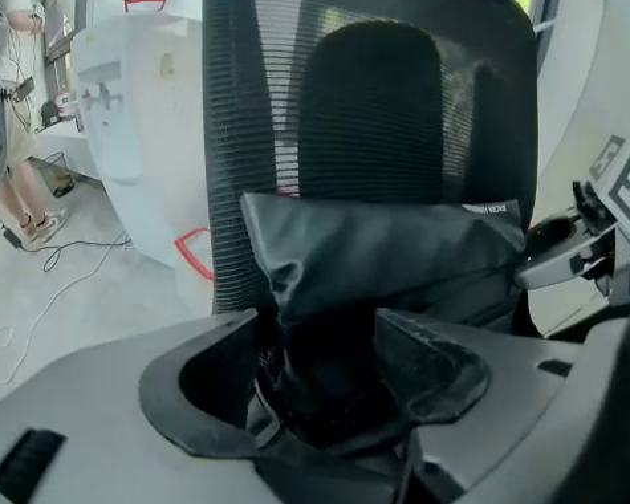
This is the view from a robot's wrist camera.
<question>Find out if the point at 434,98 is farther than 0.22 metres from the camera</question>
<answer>nope</answer>
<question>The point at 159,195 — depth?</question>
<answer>0.462 metres</answer>
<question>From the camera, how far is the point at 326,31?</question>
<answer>0.084 metres</answer>
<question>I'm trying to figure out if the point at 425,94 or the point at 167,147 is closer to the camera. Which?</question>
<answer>the point at 425,94</answer>
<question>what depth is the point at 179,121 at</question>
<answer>0.406 metres</answer>
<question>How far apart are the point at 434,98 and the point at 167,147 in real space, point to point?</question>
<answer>0.593 metres</answer>
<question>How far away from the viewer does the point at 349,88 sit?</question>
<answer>0.103 metres</answer>
